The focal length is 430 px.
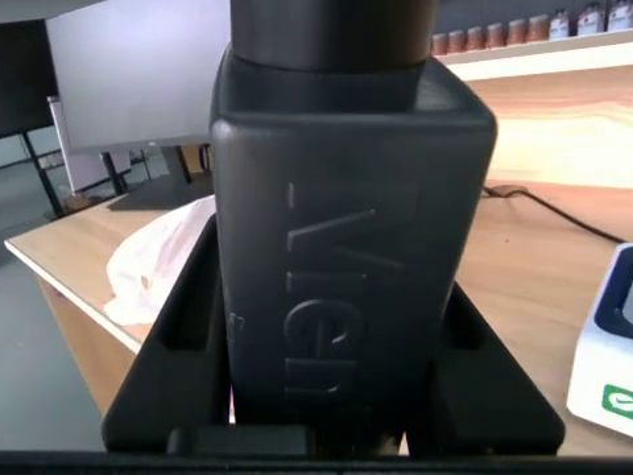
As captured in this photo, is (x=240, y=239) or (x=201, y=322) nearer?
(x=240, y=239)

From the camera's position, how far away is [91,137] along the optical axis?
0.850 metres

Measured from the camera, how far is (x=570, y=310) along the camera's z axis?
363mm

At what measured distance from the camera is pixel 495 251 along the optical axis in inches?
18.33

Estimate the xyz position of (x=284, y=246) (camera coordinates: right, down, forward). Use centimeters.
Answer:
(-0.5, 0.1, 6.1)

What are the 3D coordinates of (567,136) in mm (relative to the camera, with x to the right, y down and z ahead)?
(310, -125, 558)

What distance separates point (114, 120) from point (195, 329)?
2.865 feet

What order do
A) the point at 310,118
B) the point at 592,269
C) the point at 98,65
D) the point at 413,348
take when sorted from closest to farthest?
the point at 310,118 < the point at 413,348 < the point at 592,269 < the point at 98,65

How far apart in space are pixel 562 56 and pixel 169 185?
70.6 centimetres

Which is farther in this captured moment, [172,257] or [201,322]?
[172,257]

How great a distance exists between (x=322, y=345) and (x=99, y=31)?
0.922 meters

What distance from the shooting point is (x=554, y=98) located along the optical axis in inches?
21.58

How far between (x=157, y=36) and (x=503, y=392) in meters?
0.844

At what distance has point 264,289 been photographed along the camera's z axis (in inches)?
2.55

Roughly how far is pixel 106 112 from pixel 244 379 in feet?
2.955

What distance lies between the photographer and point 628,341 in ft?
0.799

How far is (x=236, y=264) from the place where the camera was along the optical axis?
0.062 metres

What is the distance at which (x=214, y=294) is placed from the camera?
0.295 ft

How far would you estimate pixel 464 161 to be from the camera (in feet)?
0.184

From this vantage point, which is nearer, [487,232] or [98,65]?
[487,232]

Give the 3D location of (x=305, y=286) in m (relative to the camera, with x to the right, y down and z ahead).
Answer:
(-0.002, 0.007, 0.065)

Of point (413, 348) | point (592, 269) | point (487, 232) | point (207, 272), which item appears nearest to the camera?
point (413, 348)

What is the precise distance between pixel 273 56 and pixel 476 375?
63 millimetres
